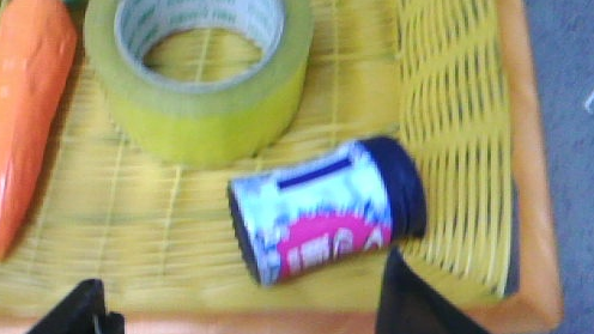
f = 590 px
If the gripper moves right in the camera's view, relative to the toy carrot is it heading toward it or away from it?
away from it
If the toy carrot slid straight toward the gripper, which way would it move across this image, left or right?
right
